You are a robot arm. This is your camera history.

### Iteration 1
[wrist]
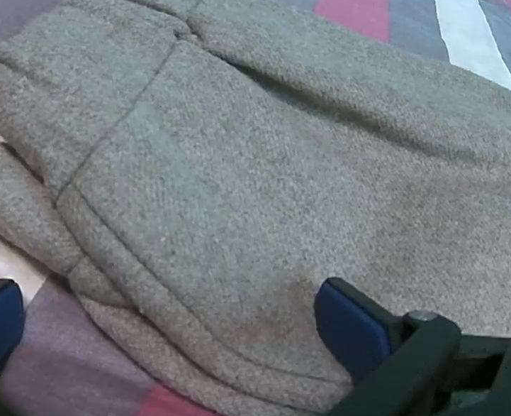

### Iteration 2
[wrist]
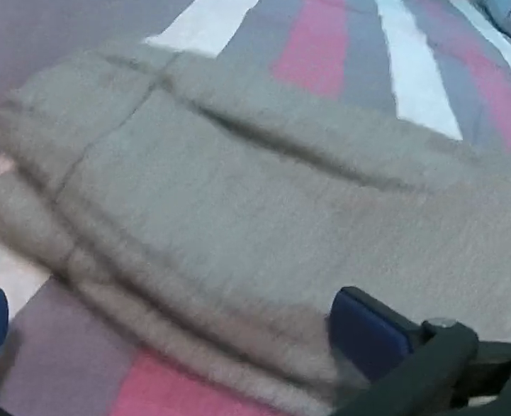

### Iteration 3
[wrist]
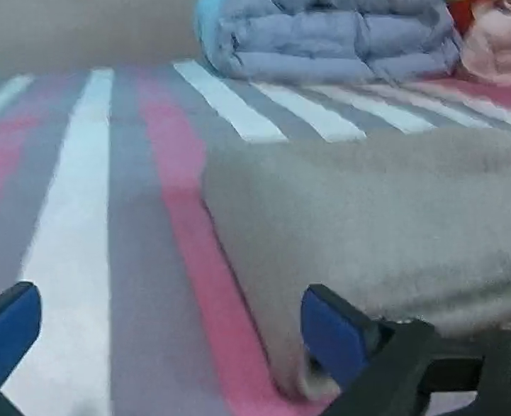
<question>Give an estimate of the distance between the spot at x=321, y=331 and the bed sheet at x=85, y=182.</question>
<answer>0.389 meters</answer>
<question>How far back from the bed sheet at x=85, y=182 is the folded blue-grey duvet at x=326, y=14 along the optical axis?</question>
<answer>0.551 meters</answer>
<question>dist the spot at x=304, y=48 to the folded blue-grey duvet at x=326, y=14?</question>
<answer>0.091 meters</answer>
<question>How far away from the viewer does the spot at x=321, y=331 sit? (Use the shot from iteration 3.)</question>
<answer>0.134 meters</answer>
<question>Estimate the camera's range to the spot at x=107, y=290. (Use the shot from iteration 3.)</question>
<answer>0.297 meters</answer>
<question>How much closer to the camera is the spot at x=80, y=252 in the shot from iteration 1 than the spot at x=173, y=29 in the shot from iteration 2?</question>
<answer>0.275 meters</answer>
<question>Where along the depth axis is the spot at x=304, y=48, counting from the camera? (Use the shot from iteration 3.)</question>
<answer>1.019 meters</answer>
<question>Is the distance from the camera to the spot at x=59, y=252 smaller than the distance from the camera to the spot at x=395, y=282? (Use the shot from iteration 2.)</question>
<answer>yes</answer>
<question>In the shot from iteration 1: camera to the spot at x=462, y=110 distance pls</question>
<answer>0.235 meters</answer>
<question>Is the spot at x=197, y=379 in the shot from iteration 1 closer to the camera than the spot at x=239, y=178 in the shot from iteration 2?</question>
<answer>yes</answer>
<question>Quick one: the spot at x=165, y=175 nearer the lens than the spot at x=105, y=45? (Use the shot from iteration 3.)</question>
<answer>yes</answer>
